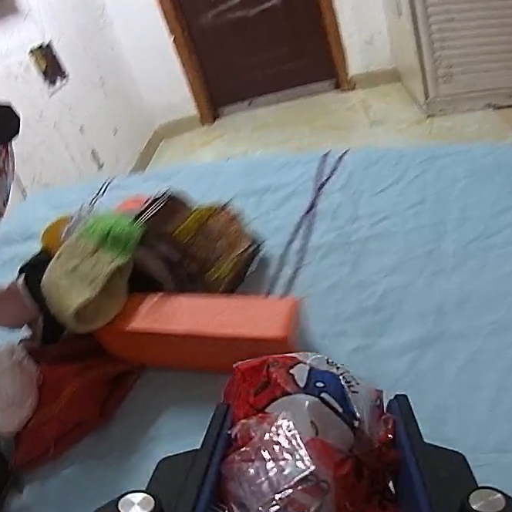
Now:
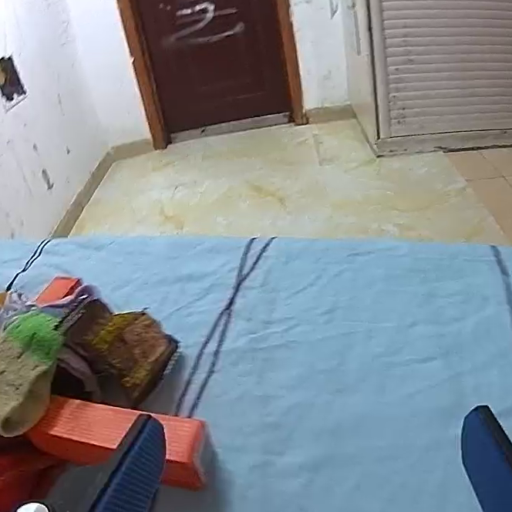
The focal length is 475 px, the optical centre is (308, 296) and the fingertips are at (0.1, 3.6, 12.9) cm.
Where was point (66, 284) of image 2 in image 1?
[138, 202]
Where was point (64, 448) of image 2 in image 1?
[142, 348]
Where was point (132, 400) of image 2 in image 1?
[216, 294]
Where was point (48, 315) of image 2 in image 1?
[124, 215]
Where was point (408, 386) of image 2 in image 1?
[509, 265]
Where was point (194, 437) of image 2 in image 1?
[289, 315]
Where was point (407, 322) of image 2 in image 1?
[498, 209]
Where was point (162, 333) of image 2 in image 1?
[244, 230]
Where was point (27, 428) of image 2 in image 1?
[101, 324]
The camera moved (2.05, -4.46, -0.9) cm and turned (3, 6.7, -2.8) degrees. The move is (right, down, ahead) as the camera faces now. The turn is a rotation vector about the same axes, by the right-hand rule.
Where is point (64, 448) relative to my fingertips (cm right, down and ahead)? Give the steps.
Same point in image 1: (142, 348)
Lens distortion: too large to triangulate
Estimated depth ≈ 19.1 cm
Right of the camera ≈ -11.3 cm
Down from the camera ≈ 7.0 cm
Offset = (right, down, depth) − fingertips = (-11.3, 7.0, 19.1) − (0.1, 3.6, 12.9) = (-11.4, 3.4, 6.2) cm
Between the fingers? no
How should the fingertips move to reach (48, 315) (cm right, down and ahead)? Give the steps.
Same point in image 1: (124, 215)
Lens distortion: too large to triangulate
Estimated depth ≈ 21.6 cm
Right of the camera ≈ -13.3 cm
Down from the camera ≈ 1.0 cm
Offset = (right, down, depth) − fingertips = (-13.3, 1.0, 21.6) − (0.1, 3.6, 12.9) = (-13.4, -2.6, 8.7) cm
Between the fingers? no
